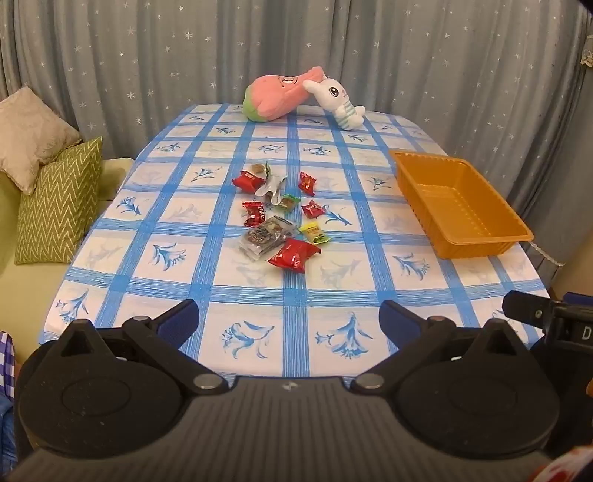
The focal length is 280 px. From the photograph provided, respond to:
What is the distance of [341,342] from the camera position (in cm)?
28.2

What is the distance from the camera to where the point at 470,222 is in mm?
458

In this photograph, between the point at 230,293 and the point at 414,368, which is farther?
the point at 230,293

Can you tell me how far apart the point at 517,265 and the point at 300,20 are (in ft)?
2.93

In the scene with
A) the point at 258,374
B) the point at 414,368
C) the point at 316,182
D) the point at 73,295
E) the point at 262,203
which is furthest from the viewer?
the point at 316,182

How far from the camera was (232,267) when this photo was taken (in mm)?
352

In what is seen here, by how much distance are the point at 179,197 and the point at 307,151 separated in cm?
30.0

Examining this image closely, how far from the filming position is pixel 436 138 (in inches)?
38.48

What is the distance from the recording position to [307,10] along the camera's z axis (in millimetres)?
648

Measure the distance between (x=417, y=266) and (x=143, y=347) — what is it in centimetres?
37.6

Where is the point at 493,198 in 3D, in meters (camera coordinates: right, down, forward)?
(0.395, -0.070, 0.428)

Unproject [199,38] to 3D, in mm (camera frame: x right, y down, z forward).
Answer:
(-303, -663, 729)

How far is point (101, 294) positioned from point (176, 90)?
846mm

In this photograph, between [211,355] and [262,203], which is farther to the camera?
[262,203]

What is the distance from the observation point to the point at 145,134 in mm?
950

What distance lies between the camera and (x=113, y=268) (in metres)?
0.33

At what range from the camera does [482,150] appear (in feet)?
3.37

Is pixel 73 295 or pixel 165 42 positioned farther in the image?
pixel 165 42

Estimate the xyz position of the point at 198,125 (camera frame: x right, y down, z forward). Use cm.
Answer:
(-25.5, -30.7, 70.5)

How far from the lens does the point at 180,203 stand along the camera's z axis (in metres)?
0.44

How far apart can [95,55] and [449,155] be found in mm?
1584

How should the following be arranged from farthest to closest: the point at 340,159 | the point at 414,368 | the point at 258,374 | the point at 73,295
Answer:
the point at 340,159
the point at 73,295
the point at 258,374
the point at 414,368

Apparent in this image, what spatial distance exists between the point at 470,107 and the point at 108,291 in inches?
53.19
